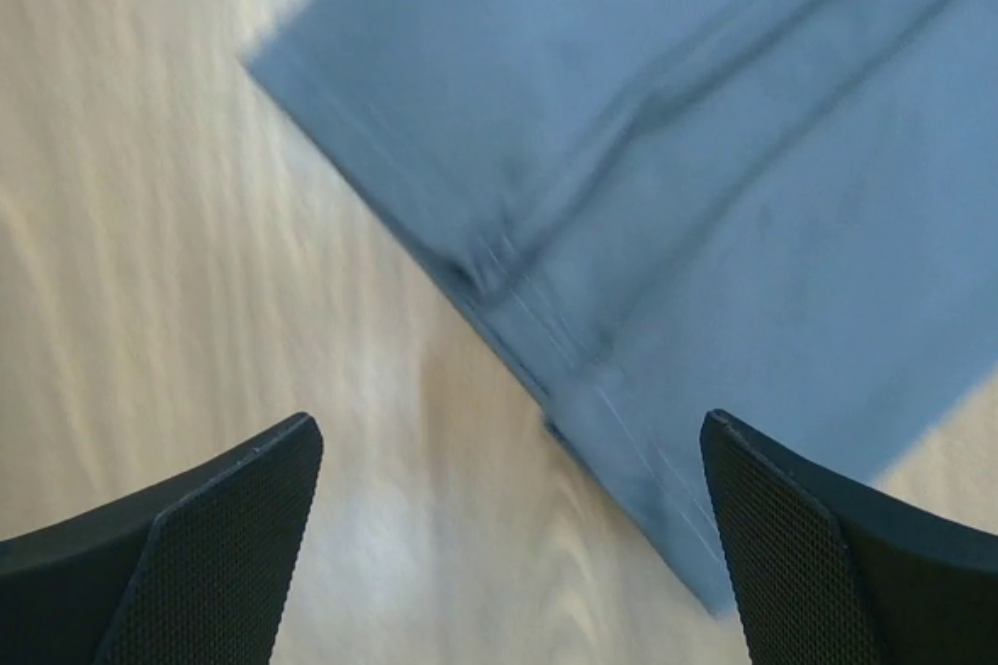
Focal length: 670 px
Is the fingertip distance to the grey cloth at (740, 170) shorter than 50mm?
No
